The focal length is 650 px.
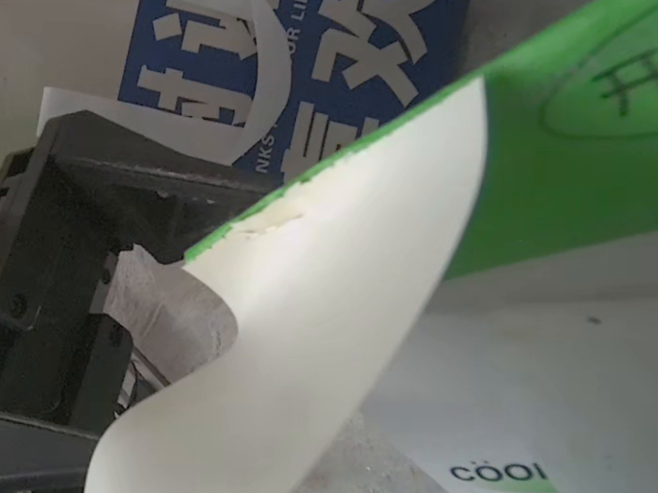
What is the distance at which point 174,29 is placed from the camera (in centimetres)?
35.2

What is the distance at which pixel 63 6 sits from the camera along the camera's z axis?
0.328 metres

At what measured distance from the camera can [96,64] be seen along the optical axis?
33.7cm

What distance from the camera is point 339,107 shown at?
386mm

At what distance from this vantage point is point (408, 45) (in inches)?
15.70

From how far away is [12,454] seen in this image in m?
0.168
